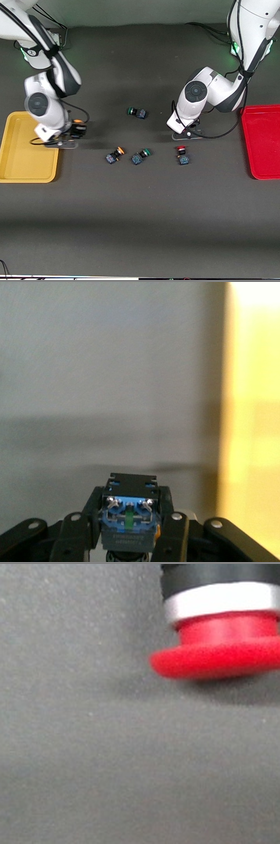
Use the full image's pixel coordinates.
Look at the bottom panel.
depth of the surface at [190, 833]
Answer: 15.5 centimeters
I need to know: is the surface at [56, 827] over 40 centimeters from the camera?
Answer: No
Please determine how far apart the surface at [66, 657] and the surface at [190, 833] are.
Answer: 6.1 centimeters
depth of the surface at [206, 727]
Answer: 15.2 centimeters
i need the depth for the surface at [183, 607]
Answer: 12.2 centimeters
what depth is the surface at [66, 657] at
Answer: 15.7 centimeters
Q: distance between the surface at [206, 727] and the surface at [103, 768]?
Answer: 3.2 centimeters
